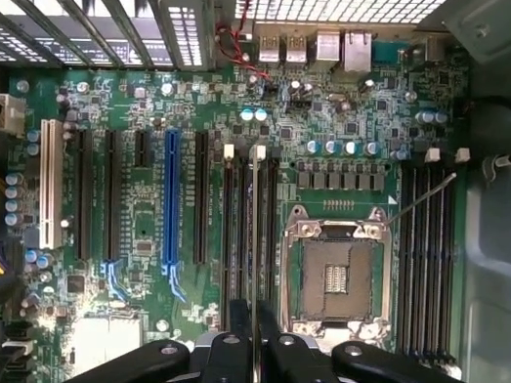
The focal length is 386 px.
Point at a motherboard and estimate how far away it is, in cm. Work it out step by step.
Location: (135, 241)
Edges: (8, 232), (463, 196)
Span in pixels = √((463 - 8)² + (232 - 196)²) = 456 px
Real span ≈ 32.0 cm
Distance from the camera = focal length · real span / span in pixels = 386 · 32.0 / 456 = 27.1 cm
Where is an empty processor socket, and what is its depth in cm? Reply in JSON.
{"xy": [336, 273], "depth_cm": 26.8}
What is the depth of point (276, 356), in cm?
10.0
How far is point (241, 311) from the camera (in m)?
0.14
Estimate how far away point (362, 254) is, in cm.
26.8
